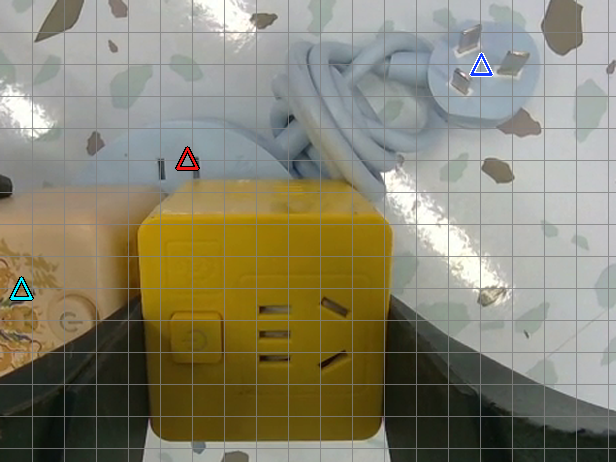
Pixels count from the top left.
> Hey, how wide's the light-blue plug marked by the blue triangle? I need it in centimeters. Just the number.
4.2
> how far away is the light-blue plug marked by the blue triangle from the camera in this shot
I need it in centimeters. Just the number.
19.5
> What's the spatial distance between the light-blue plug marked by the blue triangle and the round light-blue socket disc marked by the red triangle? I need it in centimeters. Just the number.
11.5
